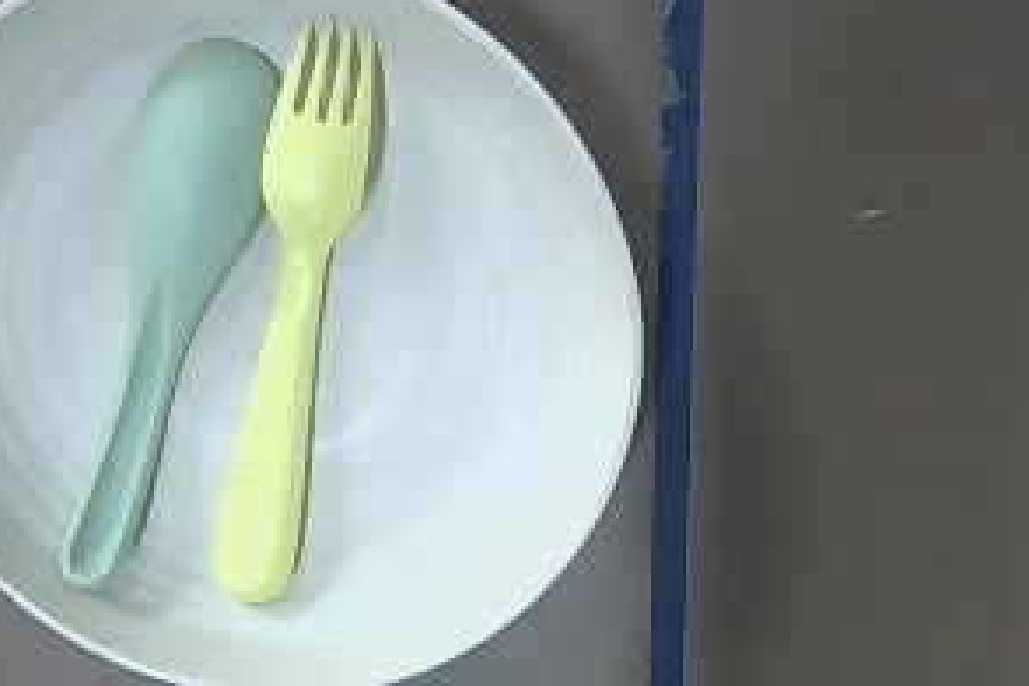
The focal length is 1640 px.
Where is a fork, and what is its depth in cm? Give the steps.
Location: (320, 145)
Endpoints: (254, 601), (336, 26)
Span in the image = √((336 - 254)² + (601 - 26)²) = 581 px
Real span ≈ 15.4 cm
Depth = focal length · real span / span in the image = 1640 · 15.4 / 581 = 43.5 cm
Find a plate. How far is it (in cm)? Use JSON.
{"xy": [481, 327], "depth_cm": 43.4}
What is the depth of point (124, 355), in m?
0.44
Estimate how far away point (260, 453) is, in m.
0.44
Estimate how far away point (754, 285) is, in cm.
43.2
